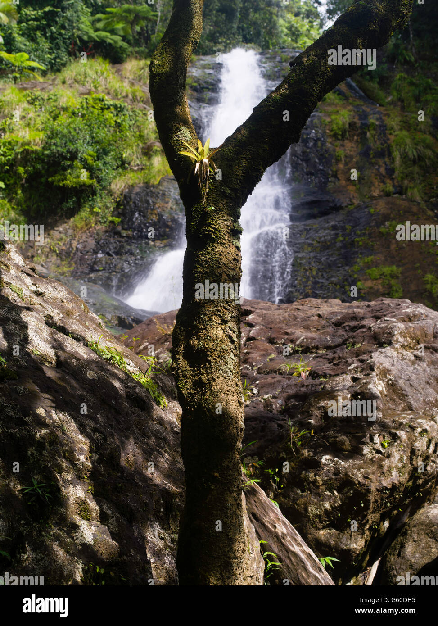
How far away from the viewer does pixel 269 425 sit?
420 cm

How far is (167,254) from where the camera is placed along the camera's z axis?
12.9 meters

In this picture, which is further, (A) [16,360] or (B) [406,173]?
(B) [406,173]

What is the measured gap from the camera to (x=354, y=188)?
13.9m

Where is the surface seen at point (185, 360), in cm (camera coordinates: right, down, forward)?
(-18, 26, 246)

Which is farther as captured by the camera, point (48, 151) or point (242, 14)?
point (242, 14)

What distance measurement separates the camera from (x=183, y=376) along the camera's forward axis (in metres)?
2.41

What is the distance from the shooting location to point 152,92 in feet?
9.93

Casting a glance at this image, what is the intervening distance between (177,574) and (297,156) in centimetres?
1424

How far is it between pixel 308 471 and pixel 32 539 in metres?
2.21

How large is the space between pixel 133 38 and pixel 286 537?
2230 cm

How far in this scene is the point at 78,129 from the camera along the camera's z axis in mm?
14203

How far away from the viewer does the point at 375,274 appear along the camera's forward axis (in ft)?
36.9

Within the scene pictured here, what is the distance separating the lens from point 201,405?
2.26 metres

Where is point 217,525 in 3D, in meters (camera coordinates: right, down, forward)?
(-0.01, 1.01, 2.15)

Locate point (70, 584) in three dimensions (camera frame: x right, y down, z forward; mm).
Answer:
(-699, 1283, 2125)

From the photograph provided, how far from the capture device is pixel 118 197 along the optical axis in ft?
46.4

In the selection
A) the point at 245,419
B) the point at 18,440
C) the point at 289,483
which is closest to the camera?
the point at 18,440

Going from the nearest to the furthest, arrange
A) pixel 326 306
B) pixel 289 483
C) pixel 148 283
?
pixel 289 483, pixel 326 306, pixel 148 283

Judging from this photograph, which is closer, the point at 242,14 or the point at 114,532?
the point at 114,532

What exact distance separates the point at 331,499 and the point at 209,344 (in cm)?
189

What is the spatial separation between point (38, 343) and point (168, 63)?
2.20m

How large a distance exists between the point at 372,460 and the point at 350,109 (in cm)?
1535
